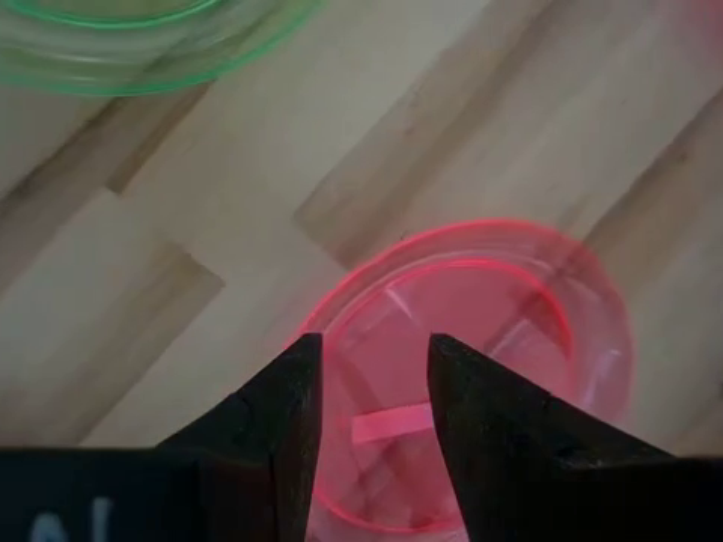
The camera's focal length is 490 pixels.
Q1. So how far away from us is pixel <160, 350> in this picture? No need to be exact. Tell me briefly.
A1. The distance from the camera to pixel <160, 350> is 149 mm.

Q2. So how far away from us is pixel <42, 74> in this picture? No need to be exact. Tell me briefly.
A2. The distance from the camera to pixel <42, 74> is 119 mm.

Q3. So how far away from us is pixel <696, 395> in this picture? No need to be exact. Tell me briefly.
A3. The distance from the camera to pixel <696, 395> is 248 mm.

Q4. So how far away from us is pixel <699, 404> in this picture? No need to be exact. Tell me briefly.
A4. The distance from the camera to pixel <699, 404> is 250 mm.

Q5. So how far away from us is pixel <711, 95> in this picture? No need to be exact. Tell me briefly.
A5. The distance from the camera to pixel <711, 95> is 197 mm.

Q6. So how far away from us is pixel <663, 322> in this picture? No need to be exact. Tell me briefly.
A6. The distance from the camera to pixel <663, 322> is 224 mm.

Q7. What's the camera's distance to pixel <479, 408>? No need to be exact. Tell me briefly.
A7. Relative to the camera, pixel <479, 408> sits at a depth of 78 mm.

